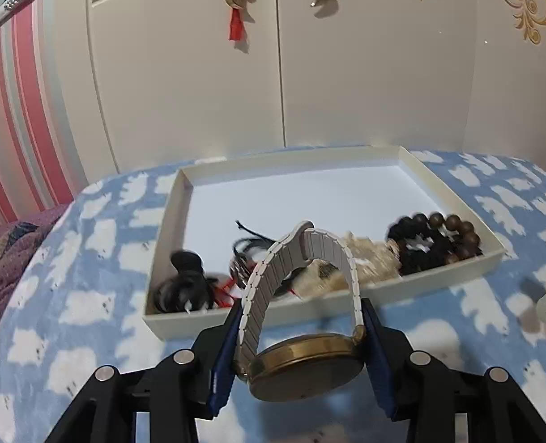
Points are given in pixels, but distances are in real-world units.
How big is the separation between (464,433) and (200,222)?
1.059ft

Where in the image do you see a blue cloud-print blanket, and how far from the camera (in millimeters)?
(77, 310), 215 millimeters

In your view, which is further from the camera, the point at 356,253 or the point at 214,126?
the point at 214,126

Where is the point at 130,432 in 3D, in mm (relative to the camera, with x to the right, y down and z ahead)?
(-44, 60, 55)

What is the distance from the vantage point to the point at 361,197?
0.332 meters

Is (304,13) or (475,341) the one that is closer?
(475,341)

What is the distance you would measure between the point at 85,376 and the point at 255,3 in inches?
19.58

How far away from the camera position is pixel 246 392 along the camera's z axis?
158mm

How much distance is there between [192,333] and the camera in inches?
7.45

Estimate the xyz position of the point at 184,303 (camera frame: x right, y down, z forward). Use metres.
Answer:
(-0.068, 0.061, 0.196)

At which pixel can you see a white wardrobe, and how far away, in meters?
[283,64], 0.383 meters

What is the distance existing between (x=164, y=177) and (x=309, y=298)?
0.327 metres

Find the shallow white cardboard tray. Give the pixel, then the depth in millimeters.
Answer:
(448, 276), 198 millimeters

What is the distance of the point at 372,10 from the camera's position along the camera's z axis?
0.328 meters

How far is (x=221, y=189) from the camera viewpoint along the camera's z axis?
0.368 meters

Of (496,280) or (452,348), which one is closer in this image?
(452,348)

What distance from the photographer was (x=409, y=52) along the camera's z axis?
0.371 m

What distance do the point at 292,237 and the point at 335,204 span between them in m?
0.206

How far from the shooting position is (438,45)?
1.182ft

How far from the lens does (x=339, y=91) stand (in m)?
0.413
